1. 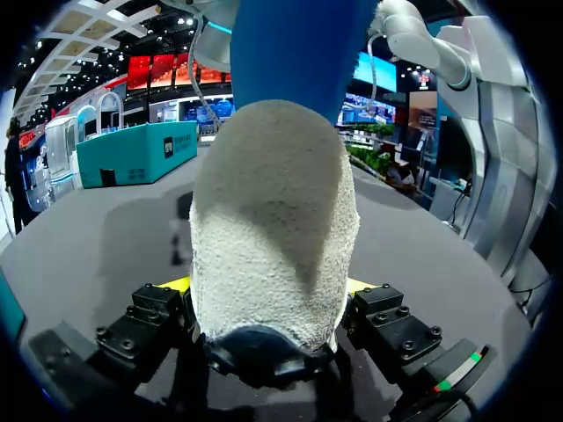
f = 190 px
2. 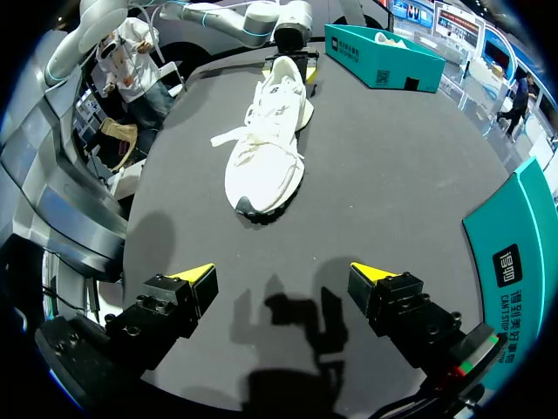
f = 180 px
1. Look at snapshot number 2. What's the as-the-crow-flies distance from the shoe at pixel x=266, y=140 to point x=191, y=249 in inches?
around 7.5 inches
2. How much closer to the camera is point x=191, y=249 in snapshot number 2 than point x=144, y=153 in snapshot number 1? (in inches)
3.3 inches
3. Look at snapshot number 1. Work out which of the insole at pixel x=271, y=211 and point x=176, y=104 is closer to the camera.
the insole at pixel x=271, y=211
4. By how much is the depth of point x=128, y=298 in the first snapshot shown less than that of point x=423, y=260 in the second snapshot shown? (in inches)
3.2 inches
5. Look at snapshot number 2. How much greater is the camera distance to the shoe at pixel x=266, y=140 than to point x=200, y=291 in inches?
around 5.8 inches
